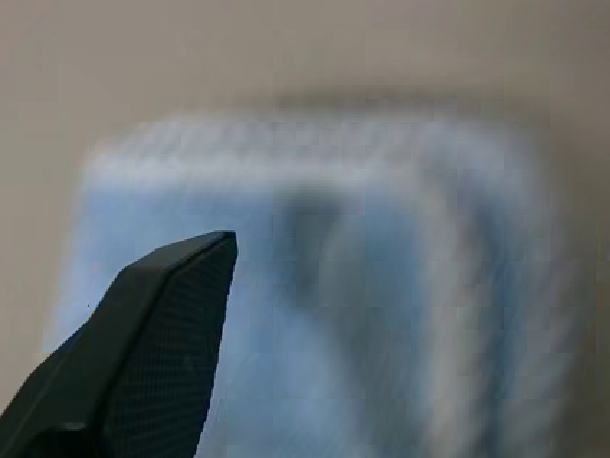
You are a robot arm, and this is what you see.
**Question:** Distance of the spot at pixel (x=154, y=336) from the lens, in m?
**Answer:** Around 0.070 metres.

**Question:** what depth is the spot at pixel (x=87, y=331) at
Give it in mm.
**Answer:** Around 69 millimetres.

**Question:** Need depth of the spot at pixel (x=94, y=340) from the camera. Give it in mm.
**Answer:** Close to 67 millimetres.

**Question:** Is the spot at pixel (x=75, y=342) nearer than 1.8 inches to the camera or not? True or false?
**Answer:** False

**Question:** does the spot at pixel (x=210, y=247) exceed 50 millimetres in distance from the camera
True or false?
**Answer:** True

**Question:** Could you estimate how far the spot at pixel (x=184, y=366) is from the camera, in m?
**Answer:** 0.080 metres, roughly.

